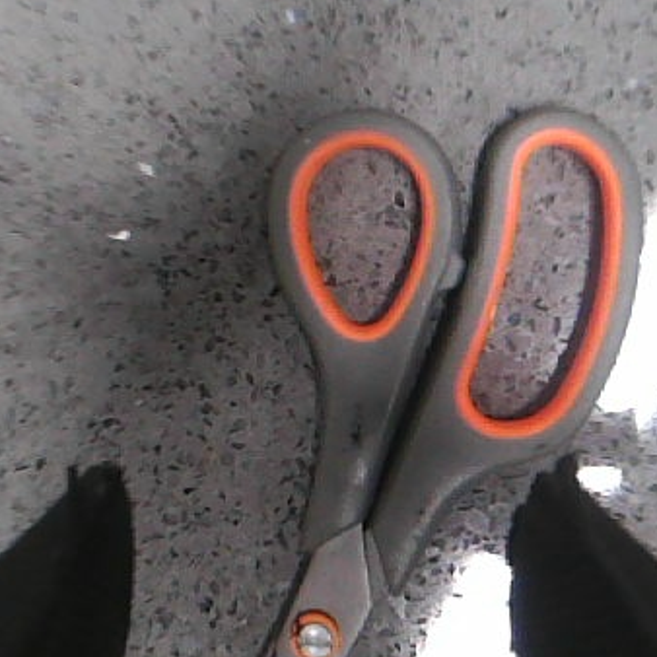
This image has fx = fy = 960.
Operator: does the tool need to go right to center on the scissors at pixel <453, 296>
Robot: yes
